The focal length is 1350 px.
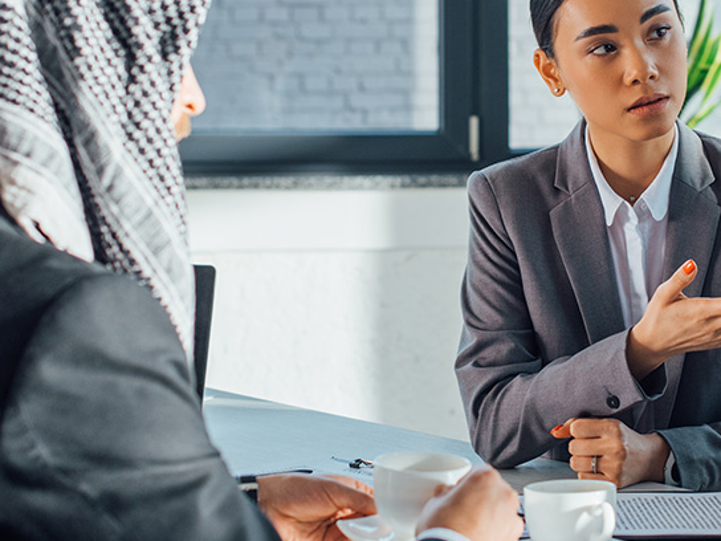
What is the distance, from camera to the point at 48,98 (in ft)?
3.48

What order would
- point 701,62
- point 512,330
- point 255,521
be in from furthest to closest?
1. point 701,62
2. point 512,330
3. point 255,521

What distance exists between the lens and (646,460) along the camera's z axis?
178 cm

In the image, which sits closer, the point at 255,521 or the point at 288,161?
the point at 255,521

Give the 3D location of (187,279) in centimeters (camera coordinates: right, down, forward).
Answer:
(-14, 1, 113)

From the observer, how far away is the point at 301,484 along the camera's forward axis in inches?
58.7

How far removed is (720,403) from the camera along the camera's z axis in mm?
2012

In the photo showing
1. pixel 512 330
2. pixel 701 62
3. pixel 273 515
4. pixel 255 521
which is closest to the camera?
pixel 255 521

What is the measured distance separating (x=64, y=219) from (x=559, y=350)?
1172 millimetres

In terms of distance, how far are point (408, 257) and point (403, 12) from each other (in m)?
0.81

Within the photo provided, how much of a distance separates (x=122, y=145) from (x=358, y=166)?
2.63m

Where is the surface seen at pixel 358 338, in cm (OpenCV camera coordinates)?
(0, 18, 368)

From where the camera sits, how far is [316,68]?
407 cm

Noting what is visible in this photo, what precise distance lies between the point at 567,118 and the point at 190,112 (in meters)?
3.22

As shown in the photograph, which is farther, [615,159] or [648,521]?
[615,159]

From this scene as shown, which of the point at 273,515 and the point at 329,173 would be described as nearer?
the point at 273,515

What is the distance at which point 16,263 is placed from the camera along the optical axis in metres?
1.00

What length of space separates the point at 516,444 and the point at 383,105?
222 cm

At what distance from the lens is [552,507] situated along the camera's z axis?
137cm

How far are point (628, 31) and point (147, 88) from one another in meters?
1.20

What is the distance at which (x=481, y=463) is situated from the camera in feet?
6.28

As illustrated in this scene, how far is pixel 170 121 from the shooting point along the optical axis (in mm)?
1126

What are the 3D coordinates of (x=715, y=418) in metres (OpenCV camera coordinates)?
(0.54, 0.23, 2.02)
